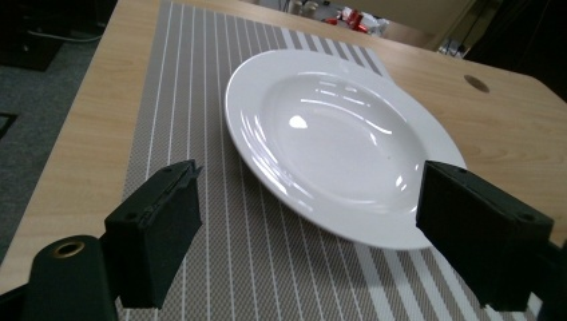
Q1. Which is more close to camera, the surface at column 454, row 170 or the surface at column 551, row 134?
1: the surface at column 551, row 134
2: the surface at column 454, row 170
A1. 2: the surface at column 454, row 170

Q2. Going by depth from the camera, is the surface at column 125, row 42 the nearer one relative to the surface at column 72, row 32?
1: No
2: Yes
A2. 2: Yes

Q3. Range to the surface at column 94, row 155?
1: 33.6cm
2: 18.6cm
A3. 2: 18.6cm

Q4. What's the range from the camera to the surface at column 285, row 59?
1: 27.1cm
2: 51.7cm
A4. 1: 27.1cm

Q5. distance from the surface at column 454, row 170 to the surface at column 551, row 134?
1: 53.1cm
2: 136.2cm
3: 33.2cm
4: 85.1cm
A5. 1: 53.1cm

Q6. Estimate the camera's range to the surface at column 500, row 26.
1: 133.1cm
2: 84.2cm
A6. 1: 133.1cm

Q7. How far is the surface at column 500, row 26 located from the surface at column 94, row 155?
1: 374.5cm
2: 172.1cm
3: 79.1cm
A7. 2: 172.1cm

